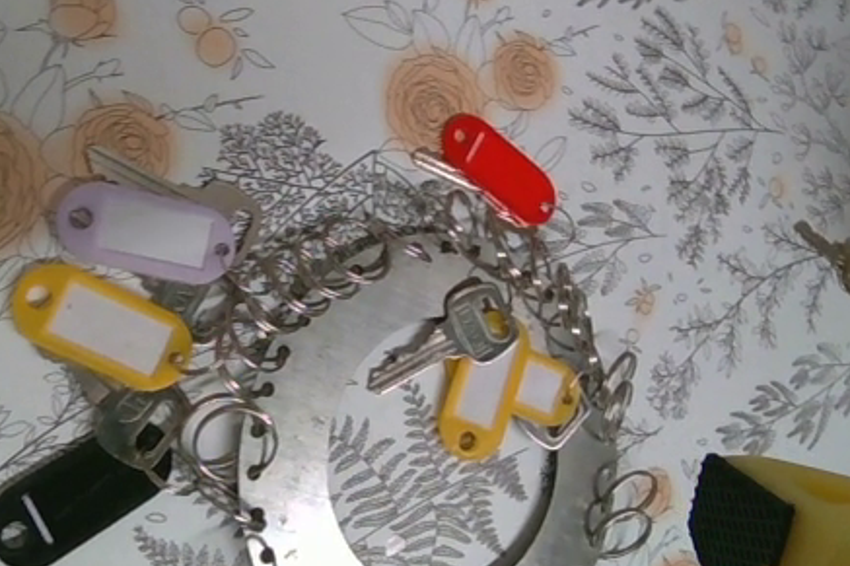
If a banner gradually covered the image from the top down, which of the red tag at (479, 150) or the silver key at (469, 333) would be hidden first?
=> the red tag
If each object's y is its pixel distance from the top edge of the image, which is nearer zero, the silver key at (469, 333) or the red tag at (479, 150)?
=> the red tag
